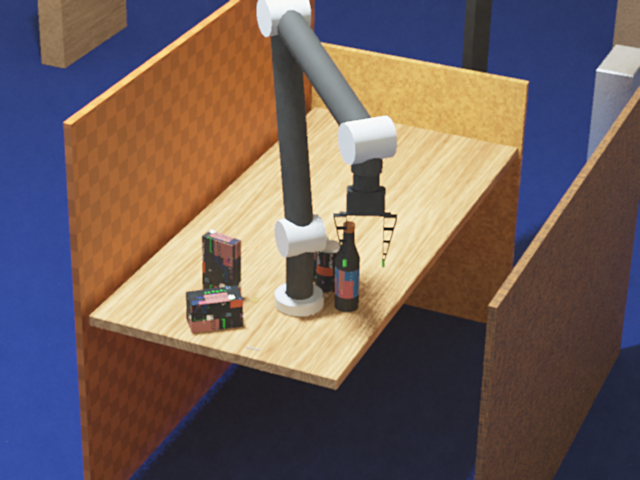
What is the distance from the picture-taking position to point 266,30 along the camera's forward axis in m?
3.937

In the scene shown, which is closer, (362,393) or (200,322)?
(200,322)

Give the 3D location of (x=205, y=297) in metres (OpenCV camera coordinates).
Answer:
(-0.274, 0.138, 4.076)

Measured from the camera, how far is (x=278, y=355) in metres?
4.004

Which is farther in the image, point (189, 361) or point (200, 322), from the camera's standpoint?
point (189, 361)

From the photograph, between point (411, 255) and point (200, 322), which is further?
point (411, 255)

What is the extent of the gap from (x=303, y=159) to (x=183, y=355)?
3.134ft

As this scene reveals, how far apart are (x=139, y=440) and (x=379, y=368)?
842 millimetres

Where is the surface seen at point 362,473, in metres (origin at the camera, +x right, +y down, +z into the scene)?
(0.116, 0.636, 4.639)

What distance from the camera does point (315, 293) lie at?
4.189 m

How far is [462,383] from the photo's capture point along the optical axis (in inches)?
198.24

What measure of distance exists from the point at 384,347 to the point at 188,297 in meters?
1.251

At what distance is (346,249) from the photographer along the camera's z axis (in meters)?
4.109

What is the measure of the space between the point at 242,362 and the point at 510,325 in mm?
653

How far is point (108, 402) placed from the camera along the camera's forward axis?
438.1cm

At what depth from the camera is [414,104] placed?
16.707ft

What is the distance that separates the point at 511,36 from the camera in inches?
292.30
